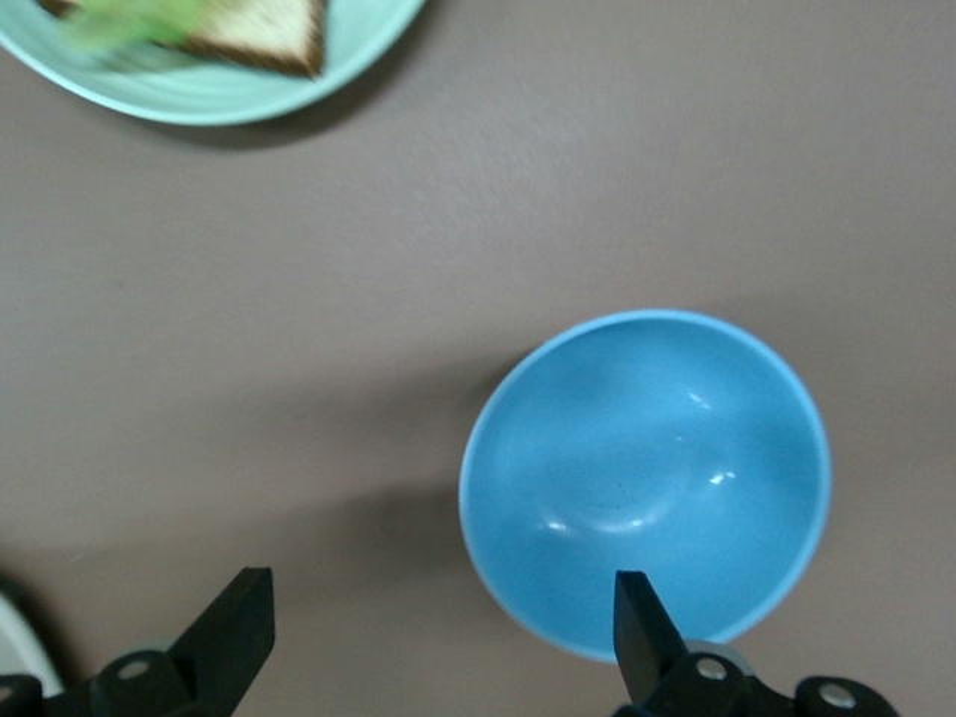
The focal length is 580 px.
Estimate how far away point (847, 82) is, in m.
0.24
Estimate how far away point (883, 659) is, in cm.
28.5
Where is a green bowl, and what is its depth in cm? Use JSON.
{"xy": [151, 82], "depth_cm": 21.7}
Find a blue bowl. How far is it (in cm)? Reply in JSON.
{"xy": [652, 444], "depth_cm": 25.4}
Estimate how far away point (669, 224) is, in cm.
24.6
